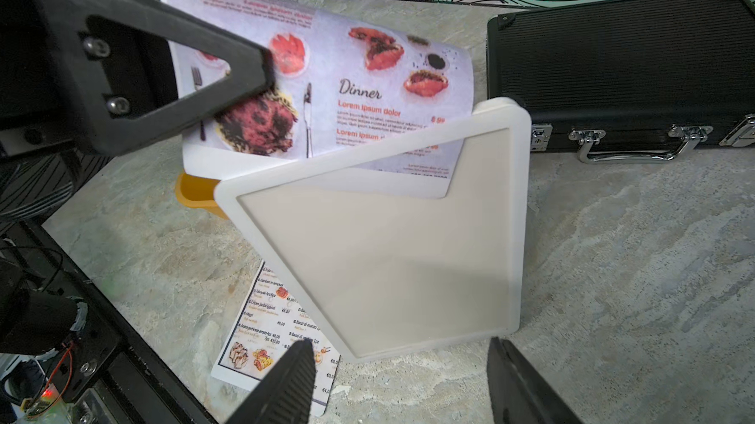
Q1. If the case at (x=649, y=77) were knocked straight sideways toward the farther of the photo's left and right edges, which edge would it head for, right or left? Format: JSON
A1. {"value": "left"}

Q2. Would turning the camera left swing it away from or toward the case at (x=649, y=77)? Format: JSON
A2. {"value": "away from"}

